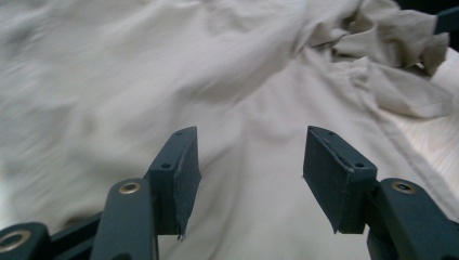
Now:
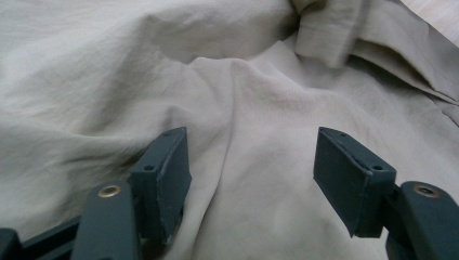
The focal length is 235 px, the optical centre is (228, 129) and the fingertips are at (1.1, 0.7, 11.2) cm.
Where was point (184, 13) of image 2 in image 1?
[206, 81]
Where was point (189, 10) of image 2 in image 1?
[210, 79]
